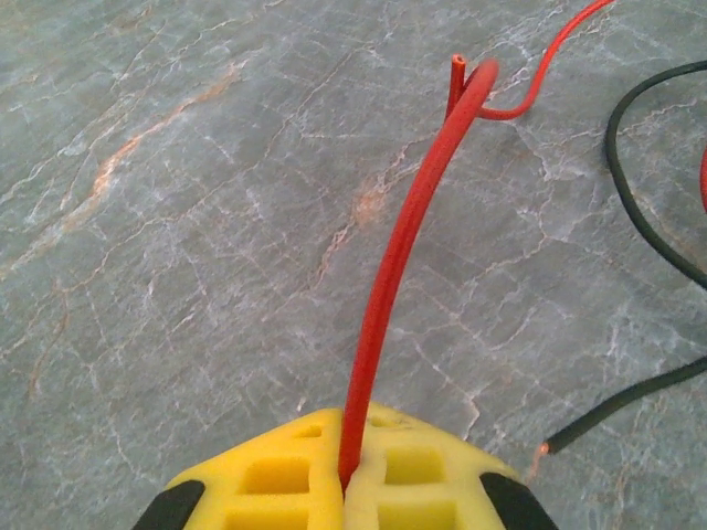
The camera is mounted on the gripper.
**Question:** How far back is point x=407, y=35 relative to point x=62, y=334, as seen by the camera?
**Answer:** about 0.05 m

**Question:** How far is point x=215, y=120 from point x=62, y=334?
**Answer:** about 0.10 m

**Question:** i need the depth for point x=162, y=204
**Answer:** about 0.17 m

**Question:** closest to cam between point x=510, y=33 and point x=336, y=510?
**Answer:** point x=336, y=510

